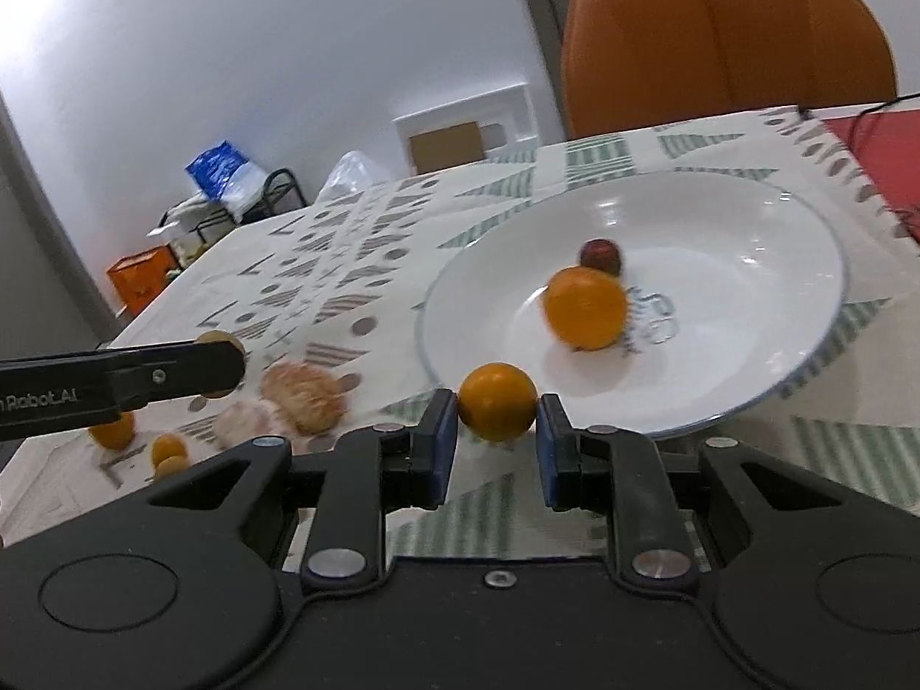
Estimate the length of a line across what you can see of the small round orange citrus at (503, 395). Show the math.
True span ≈ 2.0 cm
Edge pixels: (470, 429), (525, 374)
Span in pixels = √((525 - 470)² + (429 - 374)²) = 78 px
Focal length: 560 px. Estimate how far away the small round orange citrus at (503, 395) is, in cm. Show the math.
Distance = focal length · true span / span in pixels = 560 · 2.0 / 78 = 14.4 cm
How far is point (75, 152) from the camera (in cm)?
209.1
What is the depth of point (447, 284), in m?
0.304
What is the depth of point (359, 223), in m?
0.524
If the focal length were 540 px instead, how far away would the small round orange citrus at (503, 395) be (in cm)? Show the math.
Distance = focal length · true span / span in pixels = 540 · 2.0 / 78 = 13.8 cm
